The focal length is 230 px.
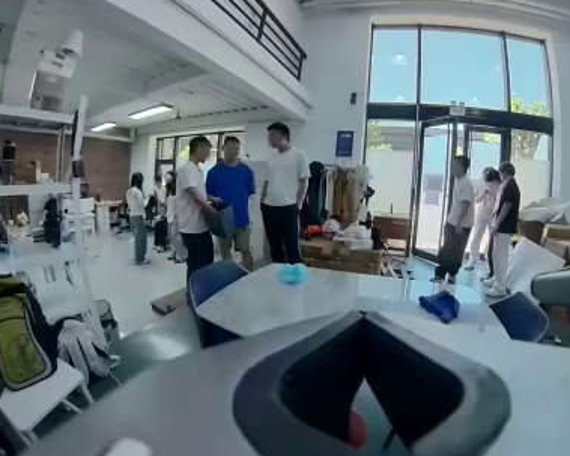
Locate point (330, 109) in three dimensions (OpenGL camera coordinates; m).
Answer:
(0.679, 2.024, -3.510)

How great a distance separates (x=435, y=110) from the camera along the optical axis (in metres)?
2.849

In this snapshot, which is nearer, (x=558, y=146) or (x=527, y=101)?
(x=558, y=146)

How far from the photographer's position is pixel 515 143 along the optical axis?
226.4cm

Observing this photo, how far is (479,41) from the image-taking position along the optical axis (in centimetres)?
218.8

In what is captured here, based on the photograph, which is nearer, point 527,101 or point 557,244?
point 557,244

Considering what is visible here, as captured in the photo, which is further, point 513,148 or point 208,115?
point 208,115

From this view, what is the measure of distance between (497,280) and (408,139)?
2602 mm

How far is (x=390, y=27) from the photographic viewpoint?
2913mm

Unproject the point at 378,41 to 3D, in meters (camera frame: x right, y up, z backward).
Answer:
(1.470, 3.420, -3.085)

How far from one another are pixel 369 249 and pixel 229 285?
185.1cm

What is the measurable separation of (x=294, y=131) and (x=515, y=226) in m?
3.720

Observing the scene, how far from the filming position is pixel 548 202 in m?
1.912

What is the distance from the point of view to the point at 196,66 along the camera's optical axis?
94.98 inches

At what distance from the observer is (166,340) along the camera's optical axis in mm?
1756

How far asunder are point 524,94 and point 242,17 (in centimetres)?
457.4

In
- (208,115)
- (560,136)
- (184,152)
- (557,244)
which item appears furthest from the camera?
(184,152)

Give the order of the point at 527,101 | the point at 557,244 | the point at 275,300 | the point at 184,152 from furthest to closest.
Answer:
the point at 184,152, the point at 527,101, the point at 557,244, the point at 275,300

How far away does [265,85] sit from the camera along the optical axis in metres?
2.613

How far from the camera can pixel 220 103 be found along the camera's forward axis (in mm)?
3926

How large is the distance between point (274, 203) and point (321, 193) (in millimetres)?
1179

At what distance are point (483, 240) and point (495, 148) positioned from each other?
1.592m

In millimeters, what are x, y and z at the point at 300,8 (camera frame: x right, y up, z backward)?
(-34, 4036, -3195)
